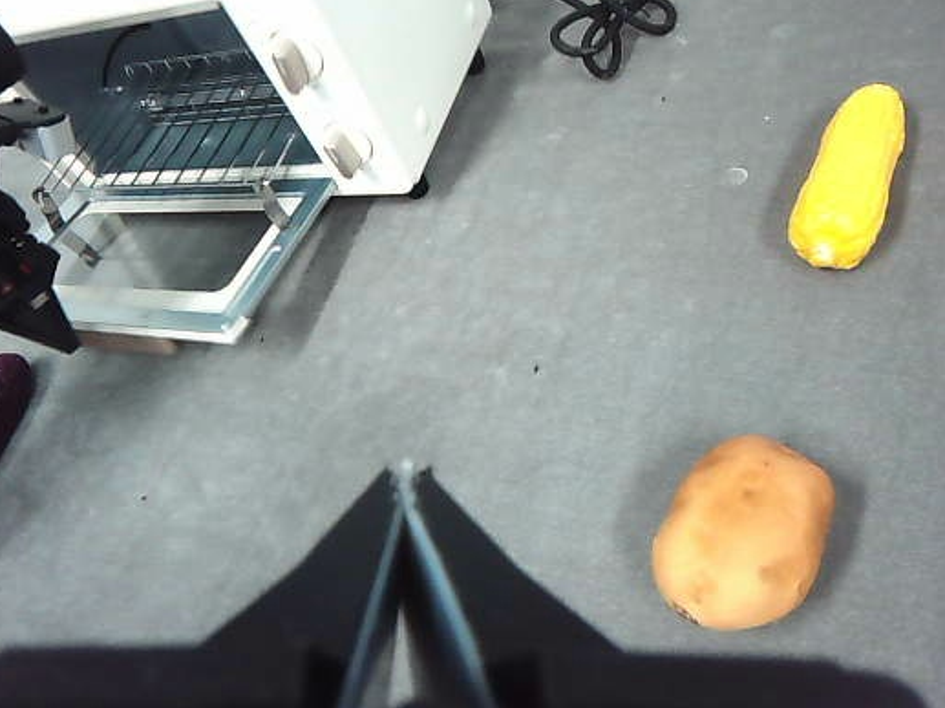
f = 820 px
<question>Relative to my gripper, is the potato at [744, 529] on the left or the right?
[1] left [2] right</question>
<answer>2</answer>
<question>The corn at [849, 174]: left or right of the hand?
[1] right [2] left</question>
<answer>1</answer>
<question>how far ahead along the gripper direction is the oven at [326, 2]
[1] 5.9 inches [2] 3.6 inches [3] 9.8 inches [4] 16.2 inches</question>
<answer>4</answer>
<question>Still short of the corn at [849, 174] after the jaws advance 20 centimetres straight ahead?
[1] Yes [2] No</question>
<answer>1</answer>
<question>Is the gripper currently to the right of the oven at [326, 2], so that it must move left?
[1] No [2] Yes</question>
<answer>2</answer>
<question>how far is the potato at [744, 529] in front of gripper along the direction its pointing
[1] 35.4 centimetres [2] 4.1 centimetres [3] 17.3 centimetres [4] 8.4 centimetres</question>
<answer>3</answer>
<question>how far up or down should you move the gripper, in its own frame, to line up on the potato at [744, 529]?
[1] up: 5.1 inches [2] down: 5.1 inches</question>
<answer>2</answer>
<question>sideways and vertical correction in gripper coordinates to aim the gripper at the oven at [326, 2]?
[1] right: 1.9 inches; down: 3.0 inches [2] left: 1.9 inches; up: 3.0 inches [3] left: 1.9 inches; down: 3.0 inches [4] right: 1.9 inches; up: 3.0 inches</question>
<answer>2</answer>
